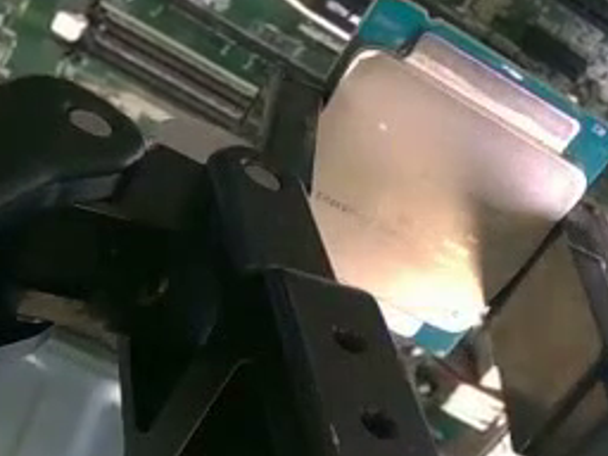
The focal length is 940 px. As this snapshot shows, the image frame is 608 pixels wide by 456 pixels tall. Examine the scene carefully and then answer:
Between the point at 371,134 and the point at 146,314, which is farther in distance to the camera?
the point at 371,134

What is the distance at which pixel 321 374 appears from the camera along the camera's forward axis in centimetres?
8.1

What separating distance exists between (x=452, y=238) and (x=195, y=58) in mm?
216

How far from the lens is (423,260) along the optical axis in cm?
15.1

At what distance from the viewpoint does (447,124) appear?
14.0cm

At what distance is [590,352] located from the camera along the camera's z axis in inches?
5.03

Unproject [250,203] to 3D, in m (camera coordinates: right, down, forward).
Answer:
(-0.006, -0.003, 0.112)

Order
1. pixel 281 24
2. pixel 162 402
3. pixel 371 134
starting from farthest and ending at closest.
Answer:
pixel 281 24, pixel 371 134, pixel 162 402

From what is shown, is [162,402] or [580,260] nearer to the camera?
[162,402]

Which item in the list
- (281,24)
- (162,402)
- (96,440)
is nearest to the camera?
(162,402)

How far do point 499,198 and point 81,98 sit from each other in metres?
0.07

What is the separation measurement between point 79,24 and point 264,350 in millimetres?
259

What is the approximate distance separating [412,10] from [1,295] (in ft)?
0.22

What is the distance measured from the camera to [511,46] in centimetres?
33.5

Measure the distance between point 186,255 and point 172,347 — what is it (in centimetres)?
1.1

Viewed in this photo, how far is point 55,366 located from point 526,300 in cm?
30.8

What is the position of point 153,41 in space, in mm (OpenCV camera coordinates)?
(-53, -67, 342)

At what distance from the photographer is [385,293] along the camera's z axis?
0.15 m

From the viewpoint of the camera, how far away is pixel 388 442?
0.08 meters

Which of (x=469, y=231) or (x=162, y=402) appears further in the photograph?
(x=469, y=231)

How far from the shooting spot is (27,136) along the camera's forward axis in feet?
0.33

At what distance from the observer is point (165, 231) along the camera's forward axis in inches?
4.42

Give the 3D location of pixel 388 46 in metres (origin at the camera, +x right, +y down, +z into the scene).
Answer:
(0.012, -0.026, 0.133)
